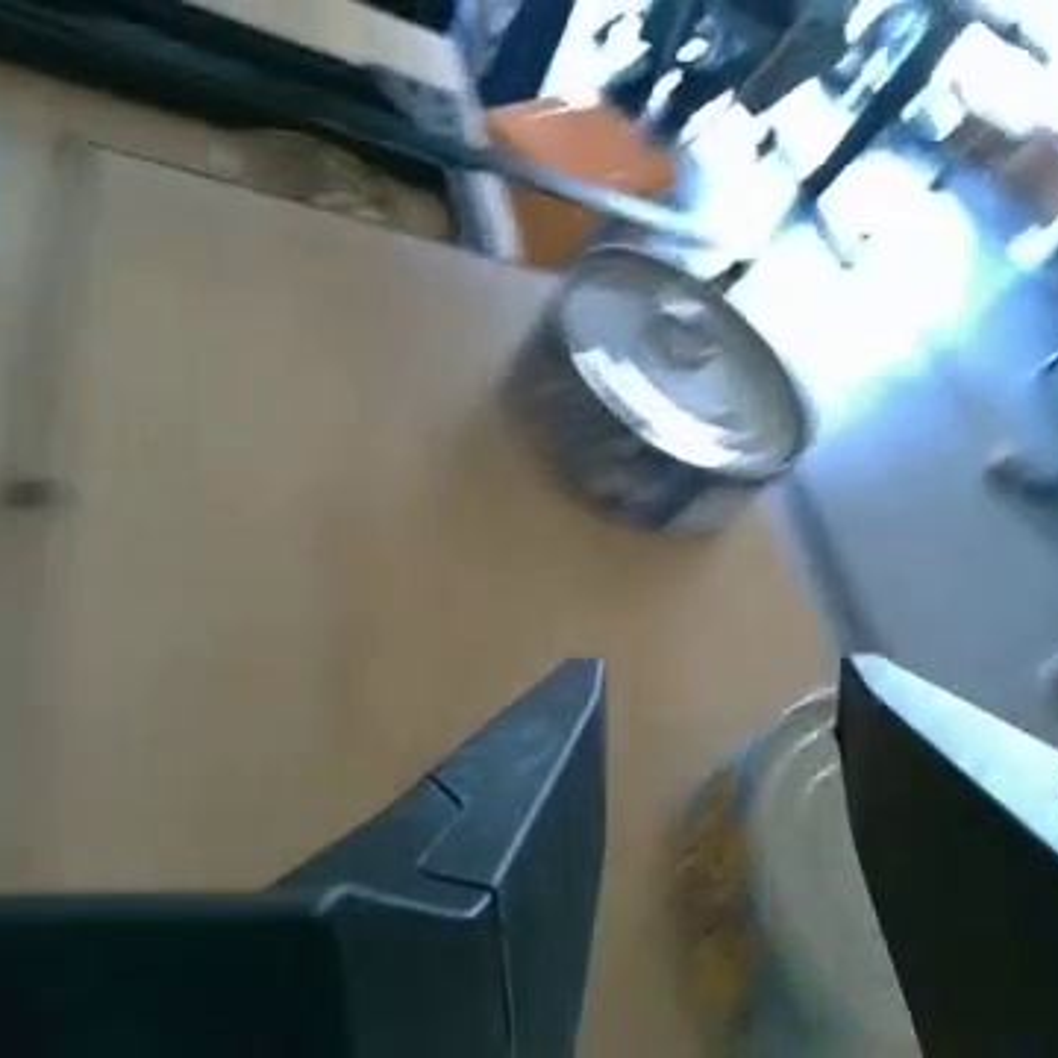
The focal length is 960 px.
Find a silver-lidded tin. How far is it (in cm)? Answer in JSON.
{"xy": [650, 392], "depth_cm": 25.4}
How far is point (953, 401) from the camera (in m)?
2.889
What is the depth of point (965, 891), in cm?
7.3
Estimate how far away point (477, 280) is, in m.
0.294
